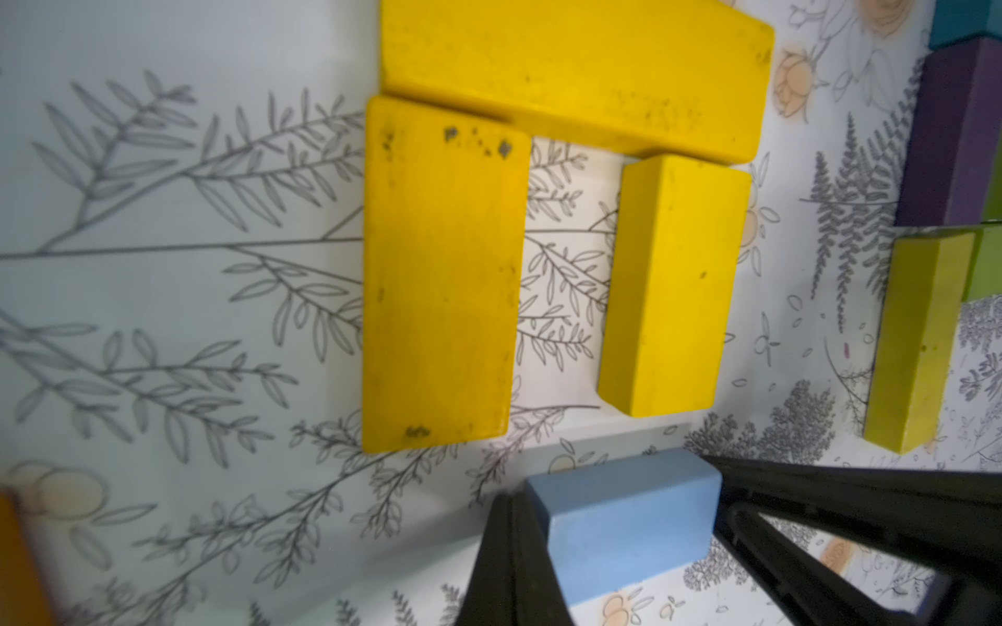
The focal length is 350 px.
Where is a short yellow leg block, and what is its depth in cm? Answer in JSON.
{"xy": [683, 199], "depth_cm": 8.3}
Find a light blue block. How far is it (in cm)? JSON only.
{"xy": [628, 514], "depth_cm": 9.2}
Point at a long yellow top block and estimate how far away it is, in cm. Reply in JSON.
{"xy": [631, 76], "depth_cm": 7.2}
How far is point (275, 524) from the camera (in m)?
0.07
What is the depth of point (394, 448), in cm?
6.7
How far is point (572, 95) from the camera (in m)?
0.07
